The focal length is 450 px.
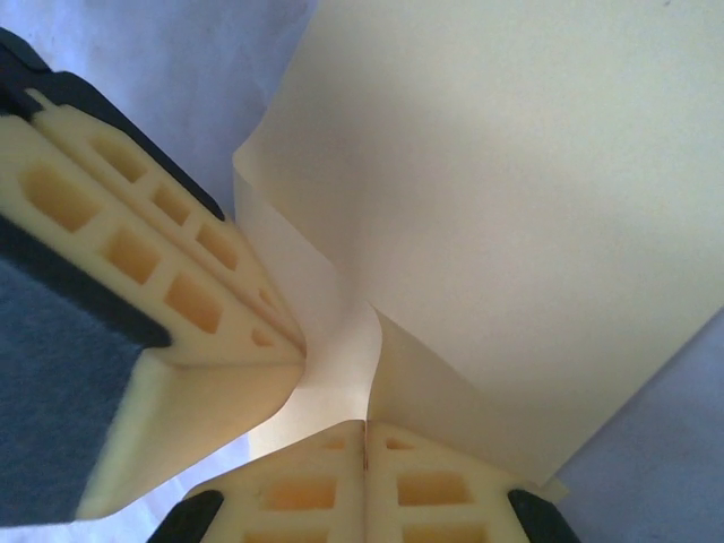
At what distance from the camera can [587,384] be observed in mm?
74

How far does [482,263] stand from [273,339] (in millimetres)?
41

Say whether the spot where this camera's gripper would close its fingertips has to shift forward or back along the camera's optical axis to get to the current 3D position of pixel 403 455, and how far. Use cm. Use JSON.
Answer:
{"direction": "back", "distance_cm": 1.9}

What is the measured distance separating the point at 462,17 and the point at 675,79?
0.129ft

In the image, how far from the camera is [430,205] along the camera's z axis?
0.089 meters

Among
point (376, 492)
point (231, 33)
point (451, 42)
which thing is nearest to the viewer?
point (376, 492)

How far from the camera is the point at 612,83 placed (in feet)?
0.236

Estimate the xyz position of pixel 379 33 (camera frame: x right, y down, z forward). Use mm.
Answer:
(4, -52, 95)

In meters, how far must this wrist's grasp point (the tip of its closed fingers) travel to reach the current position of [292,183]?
0.062

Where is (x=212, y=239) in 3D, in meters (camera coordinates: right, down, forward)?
(-0.030, -0.007, 0.090)

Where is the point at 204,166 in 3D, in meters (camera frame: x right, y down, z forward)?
(-0.045, -0.031, 0.126)

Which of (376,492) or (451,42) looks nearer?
(376,492)

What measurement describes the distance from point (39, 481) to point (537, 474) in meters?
0.079

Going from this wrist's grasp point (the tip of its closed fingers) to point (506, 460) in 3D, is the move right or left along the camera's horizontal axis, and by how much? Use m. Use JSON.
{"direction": "right", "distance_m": 0.026}

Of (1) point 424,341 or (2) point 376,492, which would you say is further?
(1) point 424,341

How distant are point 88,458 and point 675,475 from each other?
0.286ft

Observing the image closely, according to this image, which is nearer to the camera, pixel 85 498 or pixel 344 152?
pixel 85 498

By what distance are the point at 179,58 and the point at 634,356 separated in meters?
0.140

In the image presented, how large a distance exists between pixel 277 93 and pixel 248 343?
68mm

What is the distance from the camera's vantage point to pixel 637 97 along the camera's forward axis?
70 mm

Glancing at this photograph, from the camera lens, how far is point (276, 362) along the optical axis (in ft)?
0.261

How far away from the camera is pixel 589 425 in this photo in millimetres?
74

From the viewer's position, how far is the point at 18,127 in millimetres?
61

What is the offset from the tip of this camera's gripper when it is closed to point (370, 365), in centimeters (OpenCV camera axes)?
(0.1, -1.6, 0.3)

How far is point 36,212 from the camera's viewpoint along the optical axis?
0.177ft

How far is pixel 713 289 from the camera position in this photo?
0.065 m

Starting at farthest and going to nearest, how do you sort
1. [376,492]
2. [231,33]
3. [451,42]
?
[231,33] → [451,42] → [376,492]
